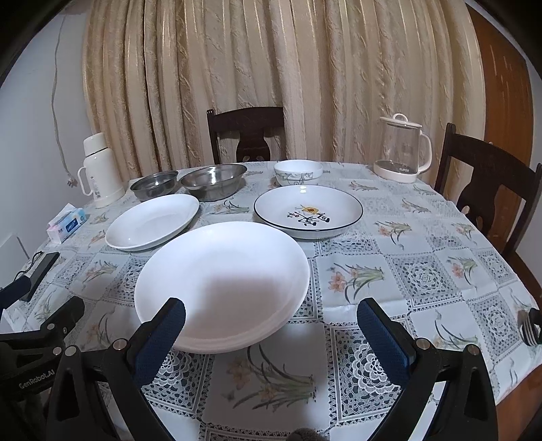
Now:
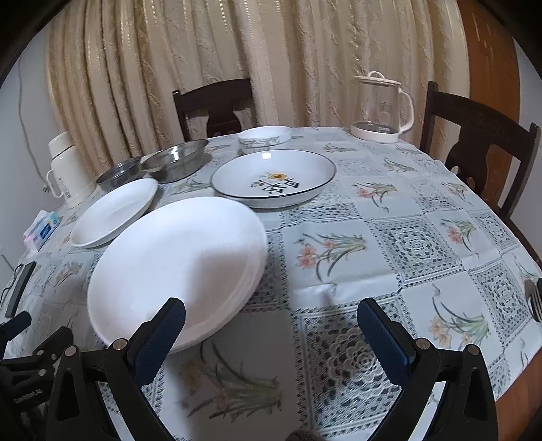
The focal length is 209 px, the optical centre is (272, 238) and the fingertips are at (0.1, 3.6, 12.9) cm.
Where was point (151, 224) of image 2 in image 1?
[197, 240]
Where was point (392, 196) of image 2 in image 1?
[407, 235]
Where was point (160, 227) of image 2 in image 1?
[206, 244]
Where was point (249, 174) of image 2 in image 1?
[285, 205]
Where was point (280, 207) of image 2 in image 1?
[314, 239]
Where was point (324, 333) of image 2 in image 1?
[350, 342]
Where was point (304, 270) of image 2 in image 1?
[335, 292]
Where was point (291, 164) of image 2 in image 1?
[323, 200]
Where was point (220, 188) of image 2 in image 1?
[263, 216]
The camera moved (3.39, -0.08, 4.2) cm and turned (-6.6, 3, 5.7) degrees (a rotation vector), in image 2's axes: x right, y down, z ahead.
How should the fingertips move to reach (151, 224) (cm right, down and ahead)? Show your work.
Match in image 1: (197, 240)
Lens distortion: too large to triangulate
Depth by eye ≈ 23.9 cm
Right of the camera ≈ -15.8 cm
Down from the camera ≈ -1.9 cm
From the fingertips = (right, down, depth) − fingertips = (-15.8, -1.9, 23.9) − (0.1, 3.6, 12.9) = (-15.9, -5.5, 11.0) cm
Would closing now pinch that exact spot? no
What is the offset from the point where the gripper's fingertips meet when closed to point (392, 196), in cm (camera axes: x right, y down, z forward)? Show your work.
Match in image 1: (407, 235)
Lens distortion: too large to triangulate
Depth by eye ≈ 26.8 cm
Right of the camera ≈ 17.6 cm
Down from the camera ≈ -6.2 cm
From the fingertips = (right, down, depth) − fingertips = (17.6, -6.2, 26.8) − (0.1, 3.6, 12.9) = (17.5, -9.8, 13.9) cm
Would closing now pinch that exact spot? no
